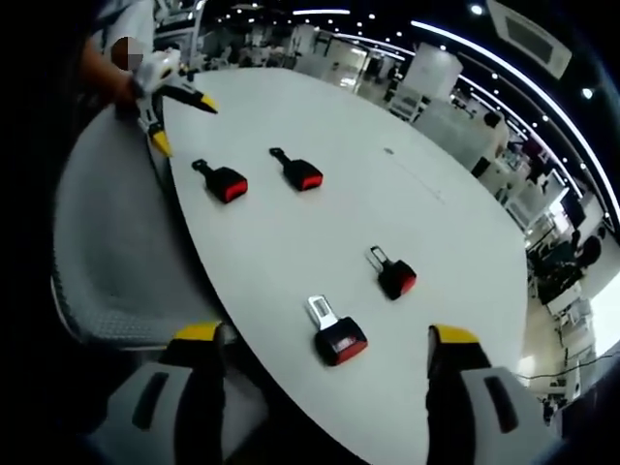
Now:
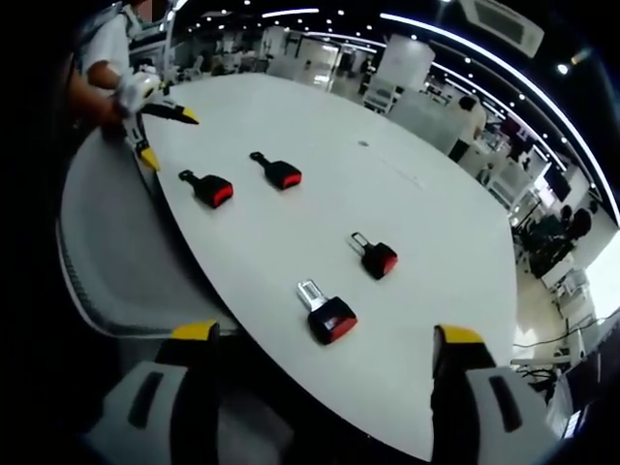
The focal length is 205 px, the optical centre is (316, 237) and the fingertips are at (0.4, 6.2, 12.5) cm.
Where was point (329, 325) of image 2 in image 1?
[337, 347]
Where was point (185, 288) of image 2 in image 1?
[187, 289]
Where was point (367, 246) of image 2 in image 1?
[386, 263]
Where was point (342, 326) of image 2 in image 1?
[350, 349]
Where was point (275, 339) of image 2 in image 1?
[277, 356]
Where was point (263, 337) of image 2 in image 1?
[263, 352]
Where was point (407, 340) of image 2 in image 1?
[415, 367]
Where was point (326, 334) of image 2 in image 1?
[333, 356]
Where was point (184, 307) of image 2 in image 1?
[183, 310]
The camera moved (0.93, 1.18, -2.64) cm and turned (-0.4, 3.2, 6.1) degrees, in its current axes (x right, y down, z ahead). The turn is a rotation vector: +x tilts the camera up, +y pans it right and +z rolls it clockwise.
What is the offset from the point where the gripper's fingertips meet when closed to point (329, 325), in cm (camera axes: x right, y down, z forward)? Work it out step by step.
In image 1: (337, 347)
Lens distortion: too large to triangulate
Estimated depth: about 22.6 cm
Right of the camera: about 1.5 cm
Down from the camera: about 10.4 cm
Offset = (right, down, depth) - fingertips = (1.5, 10.4, 22.6) - (0.4, 6.2, 12.5) = (1.1, 4.2, 10.1) cm
Between the fingers? no
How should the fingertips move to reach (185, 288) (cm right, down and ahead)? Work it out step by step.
In image 1: (187, 289)
Lens distortion: too large to triangulate
Estimated depth: about 23.3 cm
Right of the camera: about -18.0 cm
Down from the camera: about 7.0 cm
Offset = (right, down, depth) - fingertips = (-18.0, 7.0, 23.3) - (0.4, 6.2, 12.5) = (-18.4, 0.8, 10.8) cm
Between the fingers? no
